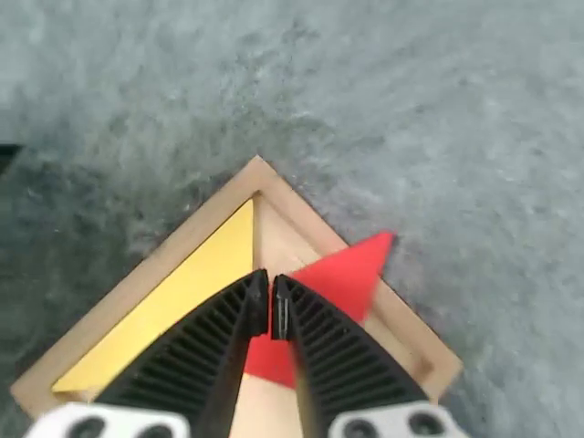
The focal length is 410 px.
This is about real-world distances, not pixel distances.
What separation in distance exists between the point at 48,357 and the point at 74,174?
0.221ft

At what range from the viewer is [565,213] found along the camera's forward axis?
20.1cm

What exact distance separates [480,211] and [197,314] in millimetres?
143

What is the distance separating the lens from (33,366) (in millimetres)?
144

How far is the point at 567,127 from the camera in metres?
0.207

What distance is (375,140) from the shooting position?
0.608 feet

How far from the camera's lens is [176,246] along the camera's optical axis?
155mm

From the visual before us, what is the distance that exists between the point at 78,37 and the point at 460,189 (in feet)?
0.575

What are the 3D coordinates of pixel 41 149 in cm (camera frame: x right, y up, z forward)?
(-9.9, 2.7, 15.8)

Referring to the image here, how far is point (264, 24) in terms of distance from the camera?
0.181 meters

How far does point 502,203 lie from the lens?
19.4cm

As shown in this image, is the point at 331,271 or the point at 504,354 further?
the point at 504,354

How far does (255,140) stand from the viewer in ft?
0.572

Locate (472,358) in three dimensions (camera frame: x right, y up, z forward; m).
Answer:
(0.075, -0.061, 0.182)

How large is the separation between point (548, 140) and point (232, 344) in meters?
0.187

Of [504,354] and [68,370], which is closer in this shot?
[68,370]

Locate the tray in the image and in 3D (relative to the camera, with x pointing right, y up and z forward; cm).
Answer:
(183, 244), at (-4.4, -0.9, 15.6)
